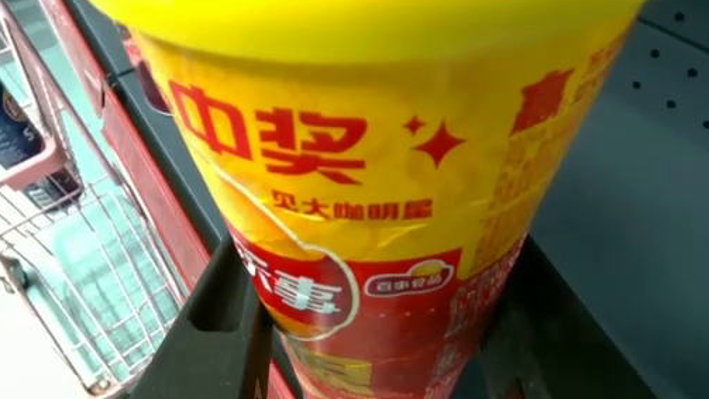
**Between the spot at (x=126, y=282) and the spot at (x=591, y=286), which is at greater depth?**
The spot at (x=126, y=282)

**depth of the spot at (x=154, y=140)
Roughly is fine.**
32 cm

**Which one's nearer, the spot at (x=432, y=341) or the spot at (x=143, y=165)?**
The spot at (x=432, y=341)

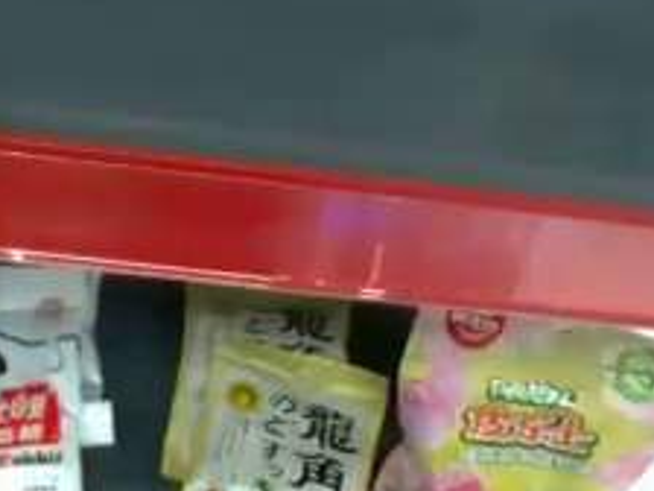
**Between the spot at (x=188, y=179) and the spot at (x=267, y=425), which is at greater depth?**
The spot at (x=267, y=425)

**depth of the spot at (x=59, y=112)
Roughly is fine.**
29 cm

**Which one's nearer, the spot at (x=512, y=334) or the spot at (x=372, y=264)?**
The spot at (x=372, y=264)

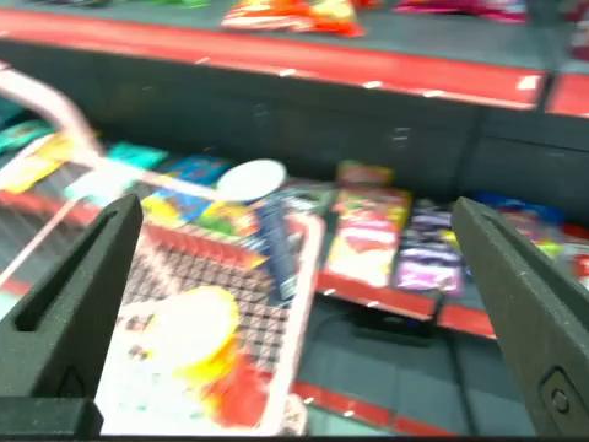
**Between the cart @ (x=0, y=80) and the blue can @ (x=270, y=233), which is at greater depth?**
The cart

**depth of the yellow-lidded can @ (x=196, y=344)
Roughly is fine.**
31 cm

